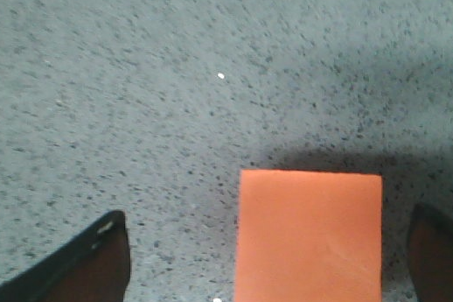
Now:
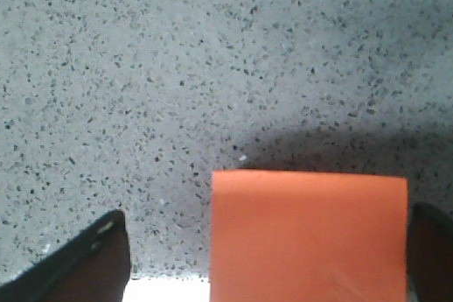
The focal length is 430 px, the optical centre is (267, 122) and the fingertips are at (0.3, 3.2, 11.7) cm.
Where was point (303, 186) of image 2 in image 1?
[307, 181]
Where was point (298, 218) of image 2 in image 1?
[303, 204]
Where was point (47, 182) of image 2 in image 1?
[102, 190]
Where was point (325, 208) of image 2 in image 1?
[323, 197]
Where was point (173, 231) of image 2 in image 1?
[201, 230]
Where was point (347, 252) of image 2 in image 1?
[338, 228]
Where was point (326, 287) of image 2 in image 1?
[323, 254]
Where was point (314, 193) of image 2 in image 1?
[315, 185]
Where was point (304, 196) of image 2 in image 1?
[308, 188]
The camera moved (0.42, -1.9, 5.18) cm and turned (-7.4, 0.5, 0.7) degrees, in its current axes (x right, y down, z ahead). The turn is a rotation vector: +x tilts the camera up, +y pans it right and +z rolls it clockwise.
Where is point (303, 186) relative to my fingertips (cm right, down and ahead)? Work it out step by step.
Same point in image 1: (307, 181)
Lens distortion: small
With the camera's turn undone = (307, 181) rotated by (7.4, -0.5, -0.7) degrees = (303, 125)
Disparity in y = 125 - 186 = -61 px
Pixels from centre = 125 - 122 = 3 px
Depth = (focal length * move down - pixels from centre * move ahead) / disparity = (430 * (-1.9) - 3 * 5.18) / (-61) = (-817 - 15.54) / (-61) = -832.54 / (-61) = 13.6 cm
Right of the camera = (x - centre x) * depth / focal length = (303 - 267) * 13.6 / 430 = 1.1 cm
Down from the camera = (y - centre y) * depth / focal length = (186 - 122) * 13.6 / 430 = 2.0 cm
From the fingertips = (right, down, depth) - fingertips = (1.1, 2.0, 13.6) - (0.3, 3.2, 11.7) = (0.8, -1.2, 1.9) cm
Between the fingers? no
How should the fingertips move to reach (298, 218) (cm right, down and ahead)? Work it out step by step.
Same point in image 1: (303, 204)
Lens distortion: small
With the camera's turn undone = (303, 204) rotated by (7.4, -0.5, -0.7) degrees = (299, 147)
Disparity in y = 147 - 218 = -71 px
Pixels from centre = 147 - 122 = 25 px
Depth = (focal length * move down - pixels from centre * move ahead) / disparity = (430 * (-1.9) - 25 * 5.18) / (-71) = (-817 - 129.5) / (-71) = -946.5 / (-71) = 13.3 cm
Right of the camera = (x - centre x) * depth / focal length = (298 - 267) * 13.3 / 430 = 1.0 cm
Down from the camera = (y - centre y) * depth / focal length = (218 - 122) * 13.3 / 430 = 3.0 cm
From the fingertips = (right, down, depth) - fingertips = (1.0, 3.0, 13.3) - (0.3, 3.2, 11.7) = (0.7, -0.2, 1.6) cm
Between the fingers? no
